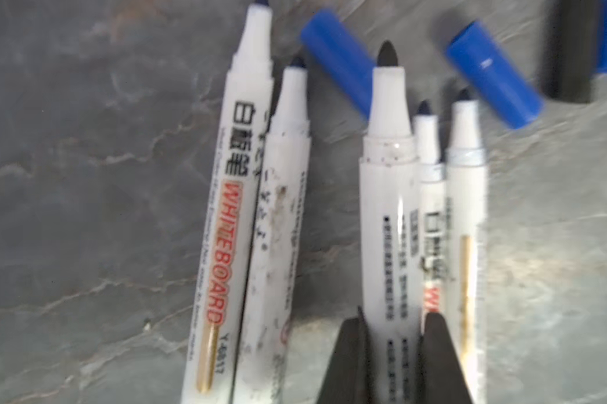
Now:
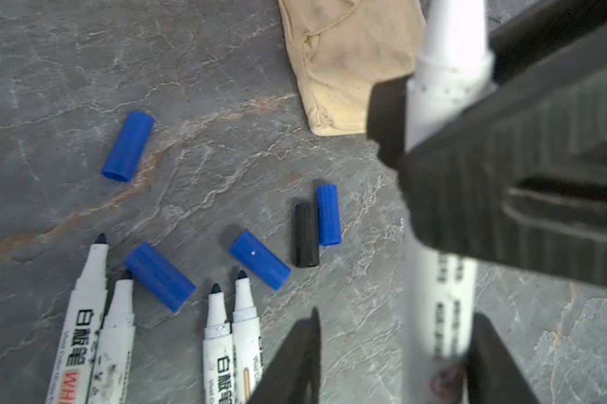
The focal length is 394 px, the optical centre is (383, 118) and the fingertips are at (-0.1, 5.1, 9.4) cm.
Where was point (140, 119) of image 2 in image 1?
out of view
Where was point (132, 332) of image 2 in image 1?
[307, 145]
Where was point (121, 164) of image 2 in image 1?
out of view
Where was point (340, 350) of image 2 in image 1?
[596, 238]
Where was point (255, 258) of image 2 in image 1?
[486, 71]
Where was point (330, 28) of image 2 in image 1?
out of view
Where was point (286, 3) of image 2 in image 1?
out of view
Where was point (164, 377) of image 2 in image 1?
[349, 211]
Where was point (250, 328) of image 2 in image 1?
[474, 180]
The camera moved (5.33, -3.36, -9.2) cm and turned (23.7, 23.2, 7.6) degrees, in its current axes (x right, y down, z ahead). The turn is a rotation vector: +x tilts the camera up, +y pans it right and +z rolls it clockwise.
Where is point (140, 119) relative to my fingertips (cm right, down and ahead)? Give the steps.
In image 1: out of view, so can't triangulate
Estimated depth ≈ 21.2 cm
Right of the camera = (x − centre x) × depth ÷ focal length = (140 − 383) × 21.2 ÷ 394 = -13.1 cm
Down from the camera = (y − centre y) × depth ÷ focal length = (119 − 118) × 21.2 ÷ 394 = 0.1 cm
From the fingertips = (right, down, depth) − fingertips = (-13.1, 0.1, 21.2) − (-0.1, 5.1, 9.4) = (-13.0, -5.0, 11.8) cm
Between the fingers? no
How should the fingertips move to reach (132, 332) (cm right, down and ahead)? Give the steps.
In image 1: (307, 145)
Lens distortion: small, but non-square pixels can throw off triangulation
Estimated depth ≈ 18.0 cm
Right of the camera ≈ -11.6 cm
Down from the camera ≈ 9.2 cm
From the fingertips = (right, down, depth) − fingertips = (-11.6, 9.2, 18.0) − (-0.1, 5.1, 9.4) = (-11.5, 4.1, 8.6) cm
Between the fingers? no
